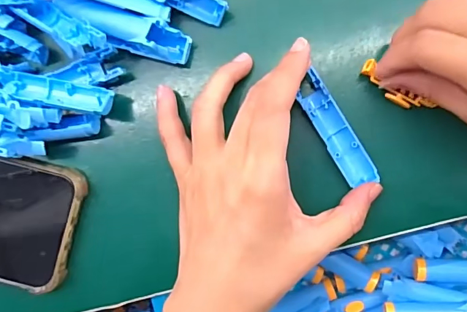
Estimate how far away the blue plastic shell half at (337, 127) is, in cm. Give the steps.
Edges: (308, 70), (377, 183)
True size ~ 7.9 cm
Size in the image = sqrt((377 - 308)**2 + (183 - 70)**2) = 132 px
Focal length ~ 420 px
Distance from the camera = focal length * true size / size in the image = 420 * 7.9 / 132 = 25.1 cm
